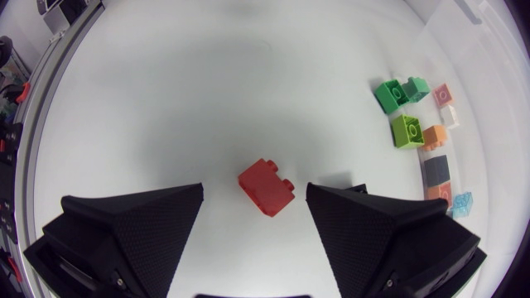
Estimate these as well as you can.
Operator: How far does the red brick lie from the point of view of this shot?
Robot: 107 millimeters
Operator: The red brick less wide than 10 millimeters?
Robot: No
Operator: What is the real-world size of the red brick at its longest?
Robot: 31 millimeters
